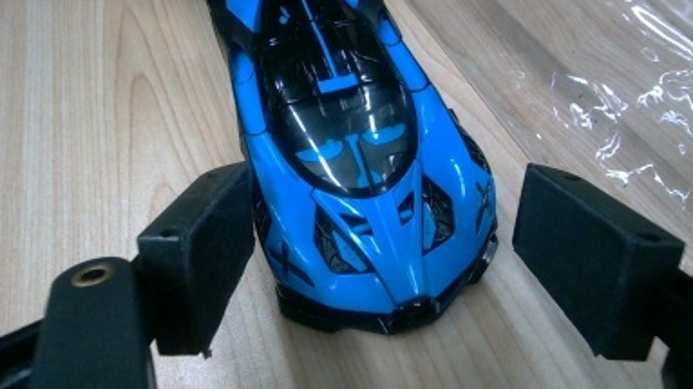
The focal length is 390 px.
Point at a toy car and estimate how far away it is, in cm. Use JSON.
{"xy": [373, 198], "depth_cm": 10.3}
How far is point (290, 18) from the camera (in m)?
0.116
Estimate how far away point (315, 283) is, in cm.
10.1
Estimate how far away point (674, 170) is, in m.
0.134
